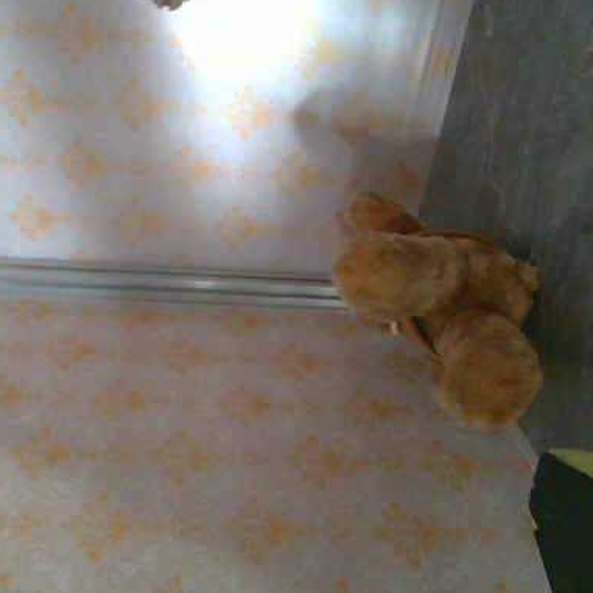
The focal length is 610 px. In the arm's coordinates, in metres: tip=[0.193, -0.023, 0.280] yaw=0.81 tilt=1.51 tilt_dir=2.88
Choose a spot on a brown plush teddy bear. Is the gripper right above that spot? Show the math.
Brown plush teddy bear: at (444, 288)
Going straight down, the gripper lands: right of the image
Offset right in the image ≈ -0.261 m
Offset up in the image ≈ 0.210 m
Image right, in the arm's axes = (cos(yaw), sin(yaw)) = (cos(0.81), sin(0.81)) = (0.689, 0.724)
Image up, in the arm's axes = (-sin(yaw), cos(yaw)) = (-0.724, 0.689)
Move = offset right · image right + offset up · image up = -0.261 · (0.689, 0.724) + 0.210 · (-0.724, 0.689) = (-0.332, -0.044) m
New position = tip + move = (0.193, -0.023) + (-0.332, -0.044) = (-0.139, -0.067) m
Distance to move = √((-0.332)² + (-0.044)²) = 0.335 m
Lined up (within 0.02 m)? 0.335 ≥ 0.02, so no
